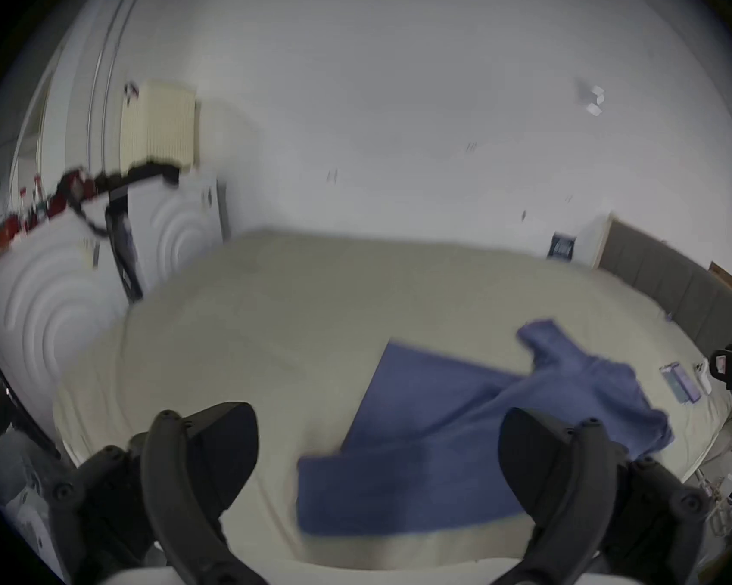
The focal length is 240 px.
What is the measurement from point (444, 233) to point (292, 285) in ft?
2.64

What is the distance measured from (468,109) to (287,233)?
3.340 feet

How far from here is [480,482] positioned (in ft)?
0.71

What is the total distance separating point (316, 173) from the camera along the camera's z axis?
3.484 feet

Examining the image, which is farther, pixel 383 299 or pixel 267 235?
pixel 267 235

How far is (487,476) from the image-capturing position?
224mm

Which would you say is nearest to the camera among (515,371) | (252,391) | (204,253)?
(252,391)

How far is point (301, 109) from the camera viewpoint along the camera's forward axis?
0.92m

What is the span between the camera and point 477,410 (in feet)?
1.03

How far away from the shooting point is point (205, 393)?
323mm

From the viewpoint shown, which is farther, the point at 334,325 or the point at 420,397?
the point at 334,325

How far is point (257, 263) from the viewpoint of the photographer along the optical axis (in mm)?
758

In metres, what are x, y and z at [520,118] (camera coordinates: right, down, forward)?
(0.707, -0.835, 0.801)

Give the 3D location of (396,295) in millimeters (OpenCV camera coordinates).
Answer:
(76, 6, 612)

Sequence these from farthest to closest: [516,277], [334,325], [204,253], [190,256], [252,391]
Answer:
[204,253] > [190,256] > [516,277] > [334,325] > [252,391]

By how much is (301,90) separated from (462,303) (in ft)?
3.79

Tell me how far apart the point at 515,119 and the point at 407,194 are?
0.67 metres

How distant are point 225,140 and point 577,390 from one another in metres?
1.66

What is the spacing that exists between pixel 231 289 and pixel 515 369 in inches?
27.56

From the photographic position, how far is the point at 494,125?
846 millimetres

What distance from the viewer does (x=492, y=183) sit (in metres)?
0.98

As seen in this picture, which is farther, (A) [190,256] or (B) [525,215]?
(B) [525,215]

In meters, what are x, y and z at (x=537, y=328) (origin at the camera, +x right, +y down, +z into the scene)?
(0.388, 0.081, 0.462)
